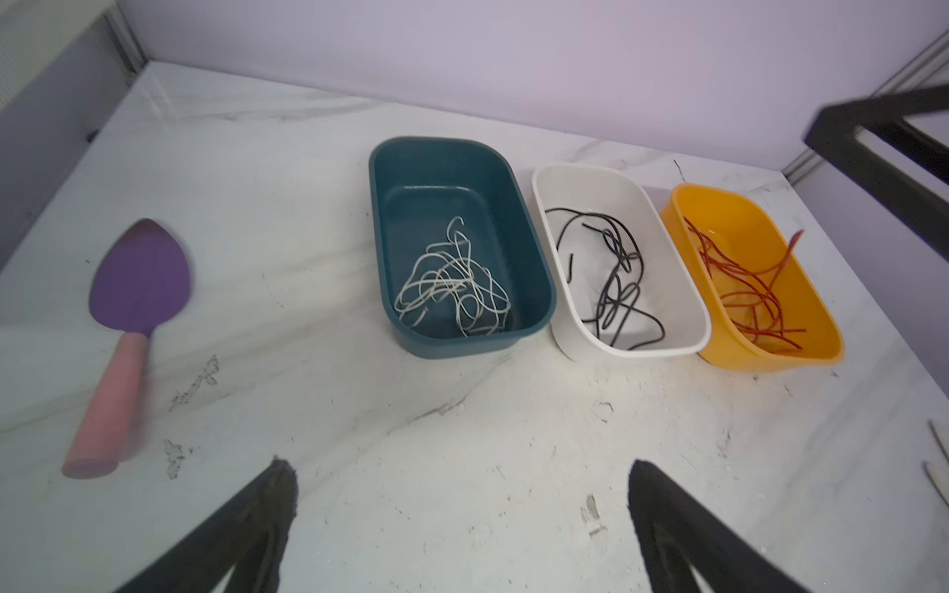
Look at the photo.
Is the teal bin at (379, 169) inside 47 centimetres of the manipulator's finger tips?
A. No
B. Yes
B
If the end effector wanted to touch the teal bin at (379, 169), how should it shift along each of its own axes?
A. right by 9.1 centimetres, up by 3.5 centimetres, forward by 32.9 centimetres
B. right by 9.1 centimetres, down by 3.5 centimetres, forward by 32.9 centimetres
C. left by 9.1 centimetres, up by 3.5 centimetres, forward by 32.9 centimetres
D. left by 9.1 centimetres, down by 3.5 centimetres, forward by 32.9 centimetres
C
